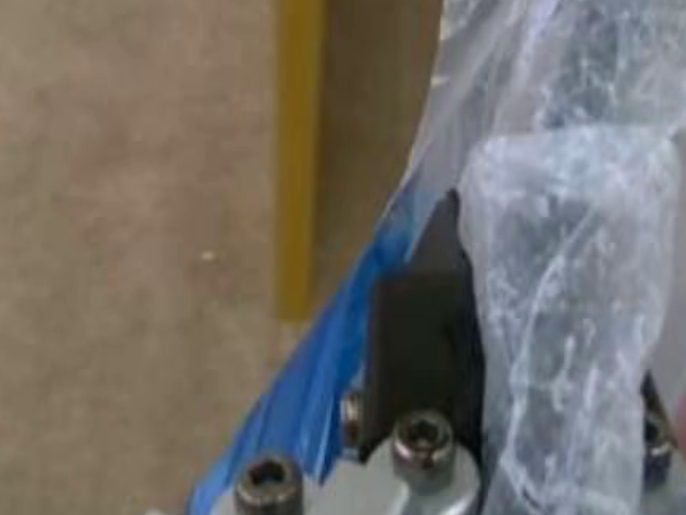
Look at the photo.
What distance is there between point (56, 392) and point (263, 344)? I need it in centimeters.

Roughly 14.0 cm in a straight line.

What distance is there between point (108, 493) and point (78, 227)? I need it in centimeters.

Roughly 18.7 cm in a straight line.

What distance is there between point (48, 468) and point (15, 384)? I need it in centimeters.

Roughly 5.9 cm in a straight line.

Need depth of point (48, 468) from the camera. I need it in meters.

Its depth is about 0.510 m.

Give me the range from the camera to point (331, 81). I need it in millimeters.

It's roughly 720 mm from the lens.

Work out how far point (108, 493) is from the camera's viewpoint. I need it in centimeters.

The depth is 50.1 cm.

